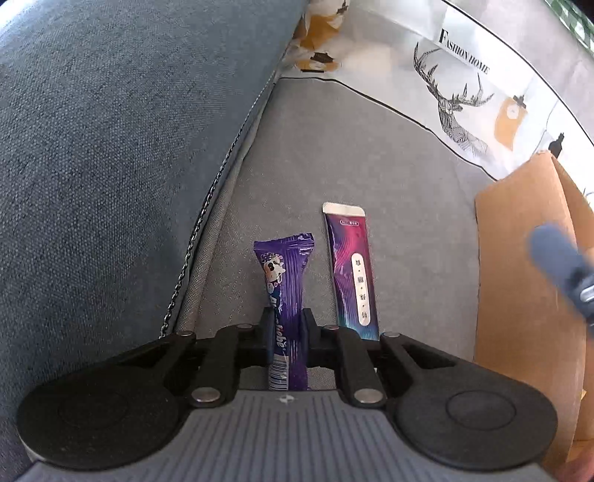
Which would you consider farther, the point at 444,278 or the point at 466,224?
the point at 466,224

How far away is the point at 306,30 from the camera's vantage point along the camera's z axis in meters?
0.303

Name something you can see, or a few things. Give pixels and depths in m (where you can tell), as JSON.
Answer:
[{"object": "cardboard box", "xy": [527, 278]}, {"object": "blue cushion", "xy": [111, 148], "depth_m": 0.064}, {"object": "purple snack bar", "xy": [286, 293], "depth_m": 0.137}, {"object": "grey sofa seat", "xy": [371, 148], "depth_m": 0.272}]

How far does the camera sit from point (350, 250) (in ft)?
0.728

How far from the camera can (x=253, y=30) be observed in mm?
130

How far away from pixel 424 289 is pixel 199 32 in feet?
0.828

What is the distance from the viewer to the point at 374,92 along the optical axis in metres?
0.308

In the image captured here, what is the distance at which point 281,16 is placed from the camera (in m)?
0.174

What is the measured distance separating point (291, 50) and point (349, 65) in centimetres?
8.7

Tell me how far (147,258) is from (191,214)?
0.050m

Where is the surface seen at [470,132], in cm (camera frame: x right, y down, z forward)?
(30.8, -19.6, 36.2)

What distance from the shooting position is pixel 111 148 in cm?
6.4

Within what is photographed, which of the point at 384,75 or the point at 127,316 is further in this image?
the point at 384,75

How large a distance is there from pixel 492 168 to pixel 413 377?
1.420 ft

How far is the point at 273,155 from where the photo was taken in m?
0.245

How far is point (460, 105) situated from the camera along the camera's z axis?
0.376 meters

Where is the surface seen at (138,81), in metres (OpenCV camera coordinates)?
(-0.049, -0.054, 0.068)

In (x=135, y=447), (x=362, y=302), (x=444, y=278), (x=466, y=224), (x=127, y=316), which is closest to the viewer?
(x=135, y=447)
